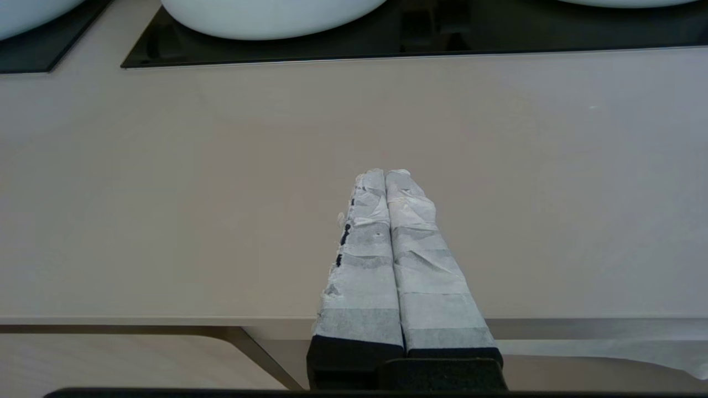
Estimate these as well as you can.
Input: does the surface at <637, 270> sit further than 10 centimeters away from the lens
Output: Yep.
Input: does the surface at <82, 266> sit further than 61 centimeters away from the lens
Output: Nope.
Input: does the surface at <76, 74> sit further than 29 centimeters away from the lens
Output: Yep.
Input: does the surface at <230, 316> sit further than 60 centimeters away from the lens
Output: Nope.
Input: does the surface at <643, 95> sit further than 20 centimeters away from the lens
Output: Yep.
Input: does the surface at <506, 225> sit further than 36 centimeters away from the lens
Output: Nope.
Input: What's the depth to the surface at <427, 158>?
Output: 30.4 centimeters.
